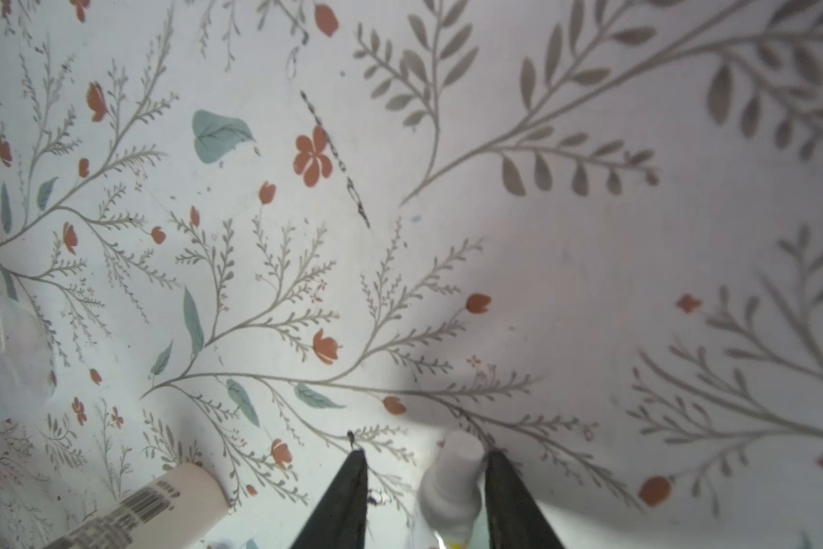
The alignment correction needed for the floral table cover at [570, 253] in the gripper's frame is 0.035m right and 0.058m up.
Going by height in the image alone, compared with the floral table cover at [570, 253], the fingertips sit lower.
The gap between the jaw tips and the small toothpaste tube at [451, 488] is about 0.009m.
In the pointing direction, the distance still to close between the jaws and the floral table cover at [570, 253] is 0.014m.
